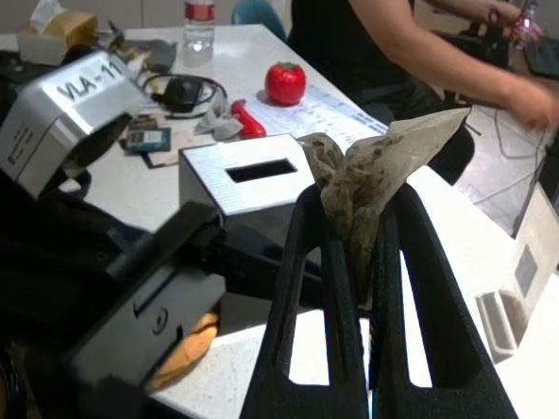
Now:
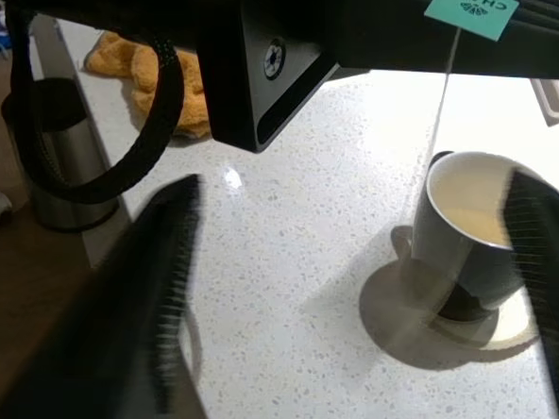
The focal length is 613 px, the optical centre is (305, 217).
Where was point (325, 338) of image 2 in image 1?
out of view
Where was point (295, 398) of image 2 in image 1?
out of view
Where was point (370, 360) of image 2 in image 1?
out of view
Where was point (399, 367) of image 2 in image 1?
out of view
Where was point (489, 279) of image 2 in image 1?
out of view
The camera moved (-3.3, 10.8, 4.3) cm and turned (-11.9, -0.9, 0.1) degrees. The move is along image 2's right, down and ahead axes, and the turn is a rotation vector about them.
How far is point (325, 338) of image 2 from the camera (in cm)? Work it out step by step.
Match in image 1: out of view, so can't triangulate
Depth ≈ 42.6 cm
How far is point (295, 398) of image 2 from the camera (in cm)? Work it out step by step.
Match in image 1: out of view, so can't triangulate
Depth ≈ 39.2 cm
